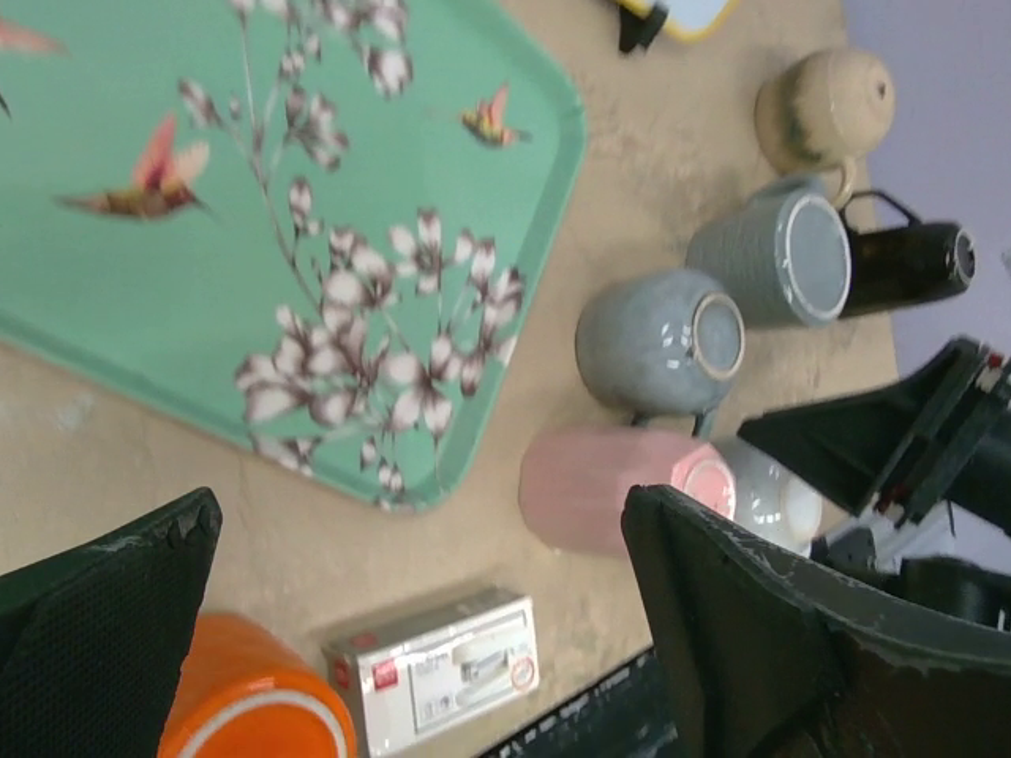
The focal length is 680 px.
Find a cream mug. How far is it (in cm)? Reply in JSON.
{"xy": [826, 101], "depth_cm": 55.1}
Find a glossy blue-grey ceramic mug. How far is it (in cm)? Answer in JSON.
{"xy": [659, 324], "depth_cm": 40.4}
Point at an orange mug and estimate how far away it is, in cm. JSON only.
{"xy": [258, 706], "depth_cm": 24.7}
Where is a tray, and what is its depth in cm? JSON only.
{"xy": [277, 269], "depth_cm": 34.2}
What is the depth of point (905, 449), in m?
0.34
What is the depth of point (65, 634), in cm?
9.1
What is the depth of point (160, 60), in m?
0.31
